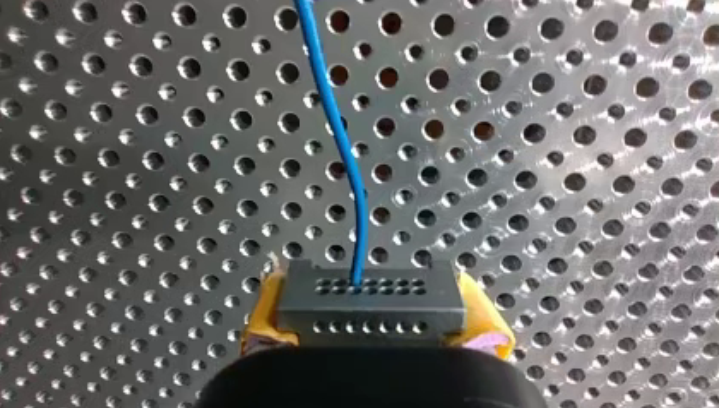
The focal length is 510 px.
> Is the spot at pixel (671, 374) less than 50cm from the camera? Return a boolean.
true
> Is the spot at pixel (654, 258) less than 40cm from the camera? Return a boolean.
true
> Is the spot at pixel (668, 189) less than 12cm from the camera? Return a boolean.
false
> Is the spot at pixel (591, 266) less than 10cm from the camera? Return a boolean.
false
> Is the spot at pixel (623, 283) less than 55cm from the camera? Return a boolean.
true
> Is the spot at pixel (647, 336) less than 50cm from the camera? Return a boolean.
true
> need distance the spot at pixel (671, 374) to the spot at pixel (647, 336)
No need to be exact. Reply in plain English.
About 3cm, straight-line.
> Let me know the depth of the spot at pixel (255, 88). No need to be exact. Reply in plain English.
Around 21cm.
